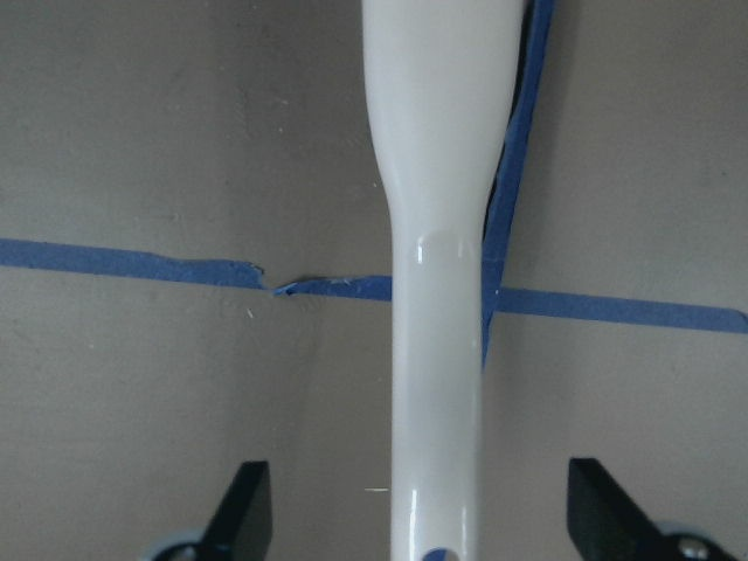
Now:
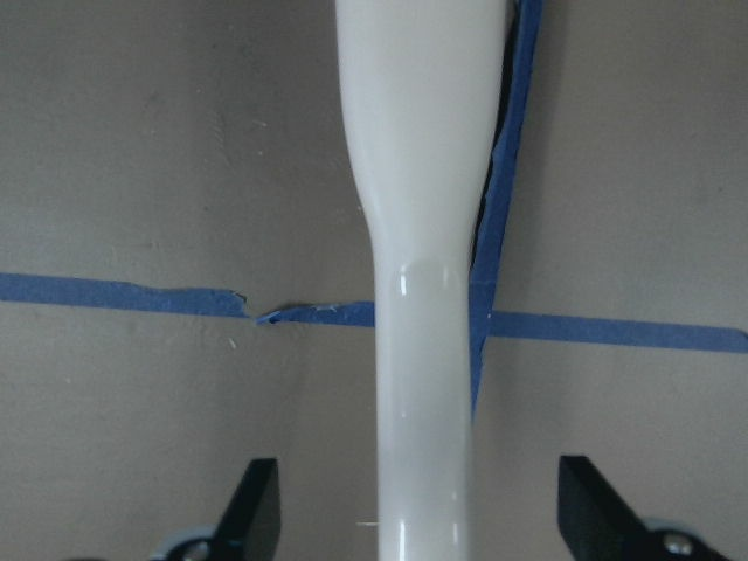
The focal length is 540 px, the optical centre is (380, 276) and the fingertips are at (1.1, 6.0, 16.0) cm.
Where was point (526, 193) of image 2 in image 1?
[536, 174]
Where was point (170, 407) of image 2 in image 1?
[188, 374]
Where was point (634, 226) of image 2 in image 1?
[639, 207]
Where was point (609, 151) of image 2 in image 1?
[617, 134]
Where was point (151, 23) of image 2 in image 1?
[177, 2]
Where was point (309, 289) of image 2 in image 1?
[324, 262]
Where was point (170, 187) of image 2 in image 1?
[192, 161]
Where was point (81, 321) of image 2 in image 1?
[105, 290]
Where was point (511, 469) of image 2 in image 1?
[514, 441]
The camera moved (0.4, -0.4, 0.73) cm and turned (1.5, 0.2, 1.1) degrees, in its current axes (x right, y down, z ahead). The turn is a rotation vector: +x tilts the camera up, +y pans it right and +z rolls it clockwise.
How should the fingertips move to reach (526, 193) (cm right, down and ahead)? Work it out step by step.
Same point in image 1: (536, 174)
Lens distortion: small
Corrected for the turn = (536, 174) rotated by (-1.5, -0.2, -1.1) degrees = (531, 186)
Shift in y = 186 - 193 = -7 px, too small to triangulate
Estimated depth ~ 18.4 cm
Right of the camera = (x - centre x) * depth / focal length = (526 - 380) * 18.4 / 540 = 5.0 cm
Down from the camera = (y - centre y) * depth / focal length = (193 - 276) * 18.4 / 540 = -2.8 cm
Offset = (right, down, depth) - fingertips = (5.0, -2.8, 18.4) - (1.1, 6.0, 16.0) = (3.9, -8.8, 2.4) cm
Is that point where the fingertips would close? no
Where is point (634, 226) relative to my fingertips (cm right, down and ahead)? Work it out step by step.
Same point in image 1: (639, 207)
Lens distortion: small
Corrected for the turn = (639, 207) rotated by (-1.5, -0.2, -1.1) degrees = (635, 217)
Shift in y = 217 - 226 = -9 px, too small to triangulate
Estimated depth ~ 19.0 cm
Right of the camera = (x - centre x) * depth / focal length = (634 - 380) * 19.0 / 540 = 8.9 cm
Down from the camera = (y - centre y) * depth / focal length = (226 - 276) * 19.0 / 540 = -1.8 cm
Offset = (right, down, depth) - fingertips = (8.9, -1.8, 19.0) - (1.1, 6.0, 16.0) = (7.8, -7.8, 3.0) cm
Is that point where the fingertips would close? no
